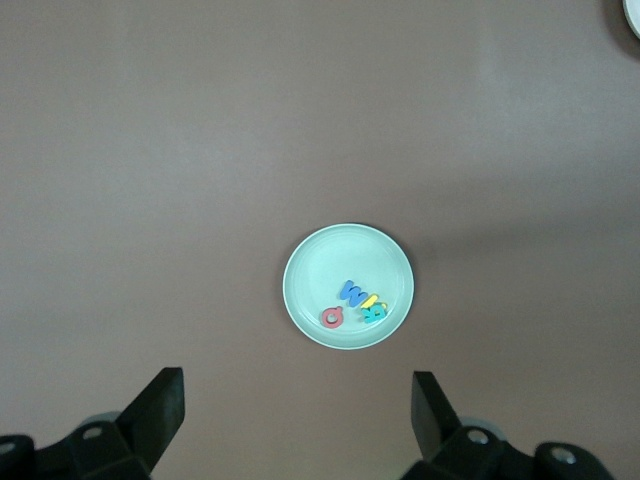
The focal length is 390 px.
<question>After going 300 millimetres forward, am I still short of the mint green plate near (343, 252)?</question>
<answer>yes</answer>
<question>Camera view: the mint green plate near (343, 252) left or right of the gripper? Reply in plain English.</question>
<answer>To bring the tool in line with the mint green plate near (343, 252), nudge it right.</answer>
